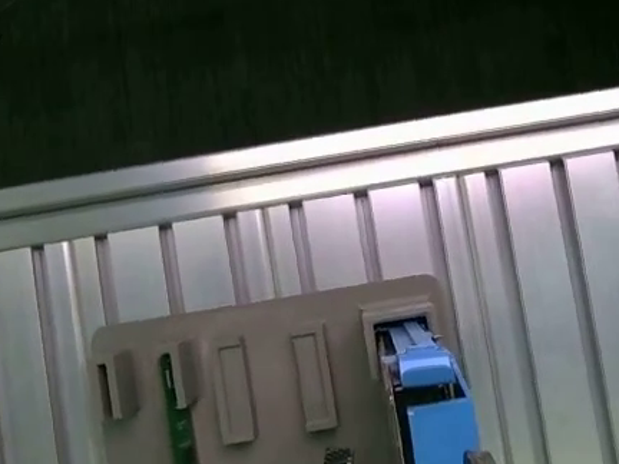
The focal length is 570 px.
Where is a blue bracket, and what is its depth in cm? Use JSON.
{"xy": [442, 424], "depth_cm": 17.7}
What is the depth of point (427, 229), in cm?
34.0
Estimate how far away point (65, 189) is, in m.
0.338
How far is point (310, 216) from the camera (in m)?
0.339
